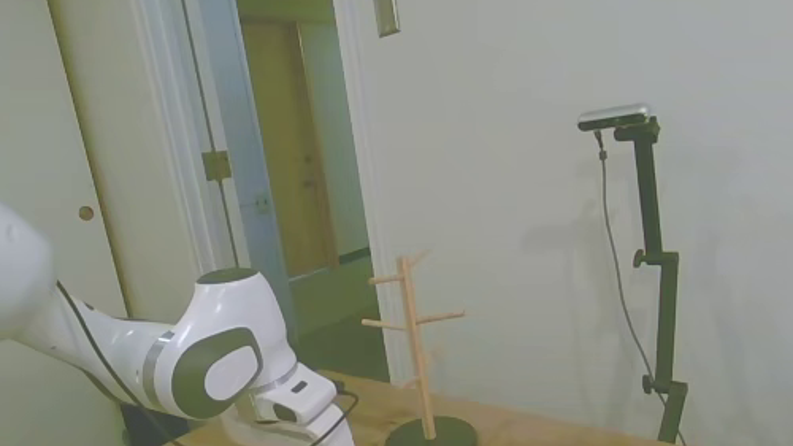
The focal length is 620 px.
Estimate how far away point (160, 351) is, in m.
0.634
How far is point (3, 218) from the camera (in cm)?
46.8
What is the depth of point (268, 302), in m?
0.704
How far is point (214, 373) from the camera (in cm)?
63.1
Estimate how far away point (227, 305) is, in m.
0.667
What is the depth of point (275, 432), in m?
0.775
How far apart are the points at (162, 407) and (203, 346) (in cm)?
7.9
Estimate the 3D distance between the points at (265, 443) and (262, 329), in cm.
18.4
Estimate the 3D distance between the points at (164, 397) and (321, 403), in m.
0.173
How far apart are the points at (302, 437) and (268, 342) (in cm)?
13.1
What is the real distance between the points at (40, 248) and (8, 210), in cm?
3.6
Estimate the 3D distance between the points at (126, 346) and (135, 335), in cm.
1.5
